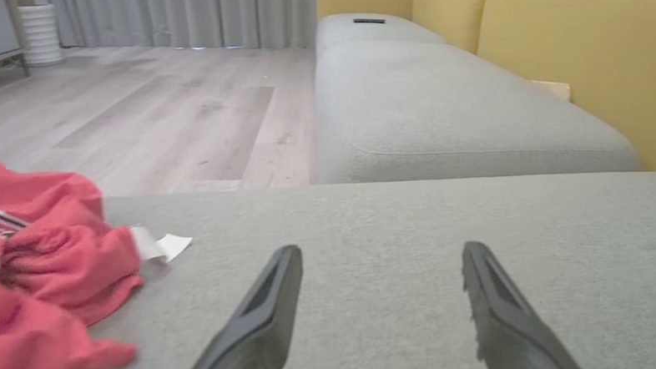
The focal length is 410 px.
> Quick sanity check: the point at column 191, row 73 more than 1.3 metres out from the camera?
Yes.
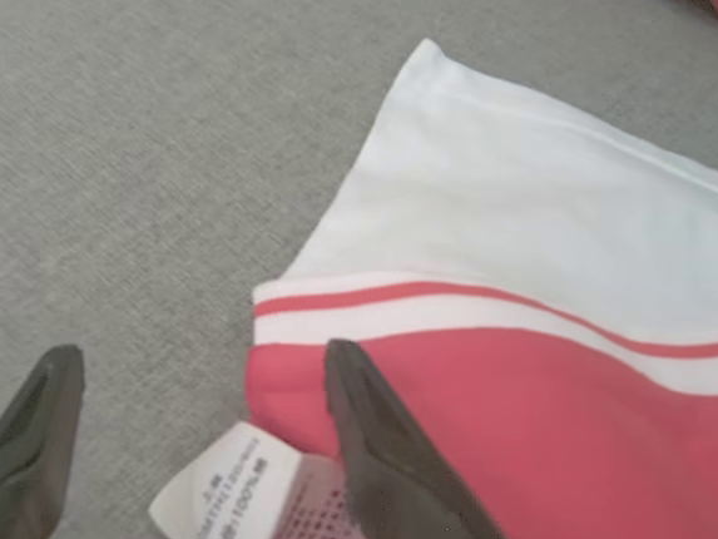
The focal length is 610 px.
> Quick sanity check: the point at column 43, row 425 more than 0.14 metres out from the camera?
No.
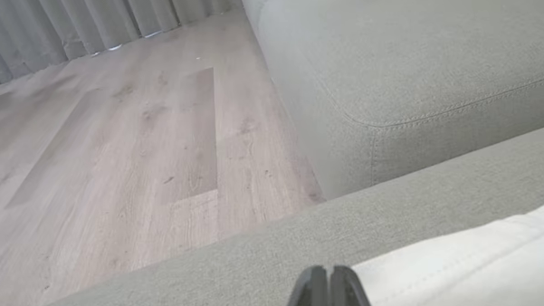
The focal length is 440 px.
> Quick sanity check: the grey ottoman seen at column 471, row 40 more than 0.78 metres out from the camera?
No.
